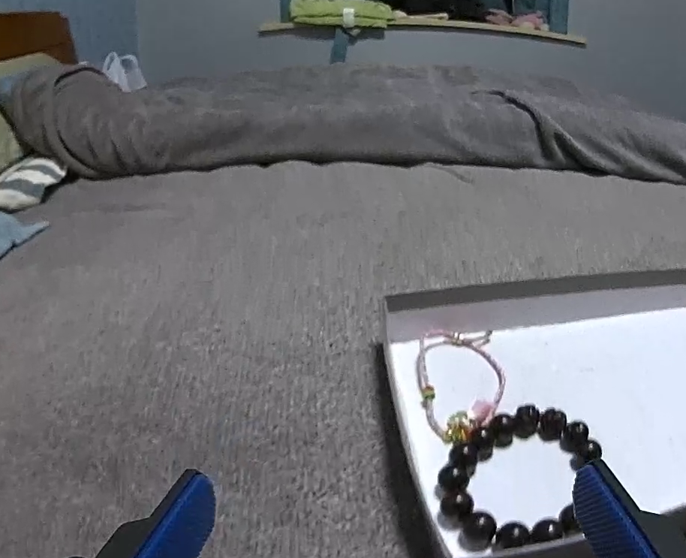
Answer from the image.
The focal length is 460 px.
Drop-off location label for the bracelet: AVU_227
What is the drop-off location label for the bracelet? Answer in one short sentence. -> The drop-off location label is AVU_227.
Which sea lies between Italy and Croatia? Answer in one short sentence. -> The Adriatic Sea lies between Italy and Croatia.
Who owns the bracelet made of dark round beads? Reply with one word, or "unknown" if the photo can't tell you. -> Unknown
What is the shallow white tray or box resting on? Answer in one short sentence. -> It is resting on a grey blanket or bed cover.
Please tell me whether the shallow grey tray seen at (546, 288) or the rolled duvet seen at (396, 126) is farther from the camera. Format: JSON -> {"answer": "rolled duvet"}
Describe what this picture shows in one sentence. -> A gripper with blue-padded fingers is over a bed with a grey cover, where a shallow white box holds a dark beaded bracelet and a thin pink cord bracelet.
